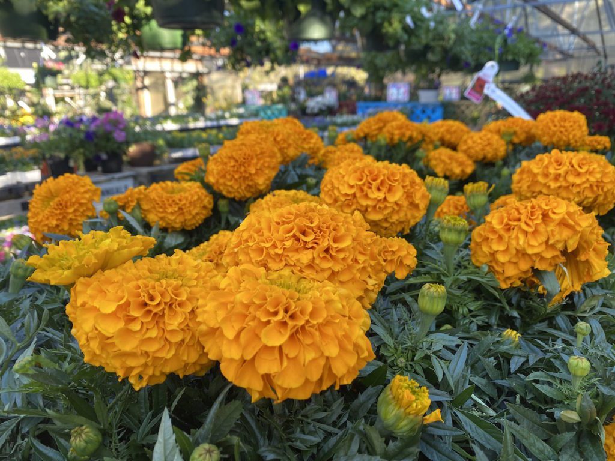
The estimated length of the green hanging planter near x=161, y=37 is 26 cm.
